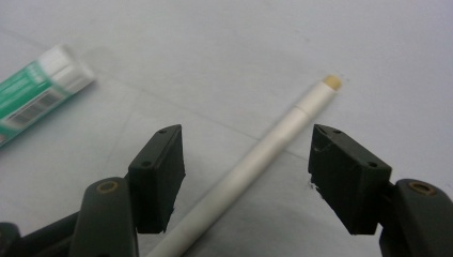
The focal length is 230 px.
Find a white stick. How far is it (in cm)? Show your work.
Pixel: (222, 195)
Endpoints: (238, 164), (254, 179)
Span in pixels = sqrt((254 - 238)^2 + (179 - 164)^2) = 22 px
Physical span ≈ 1.3 cm
Distance = focal length * physical span / span in pixels = 230 * 1.3 / 22 = 13.6 cm
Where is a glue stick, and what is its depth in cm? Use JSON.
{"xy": [56, 76], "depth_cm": 12.3}
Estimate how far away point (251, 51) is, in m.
0.146
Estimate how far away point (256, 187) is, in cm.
13.5
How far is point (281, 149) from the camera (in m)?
0.137
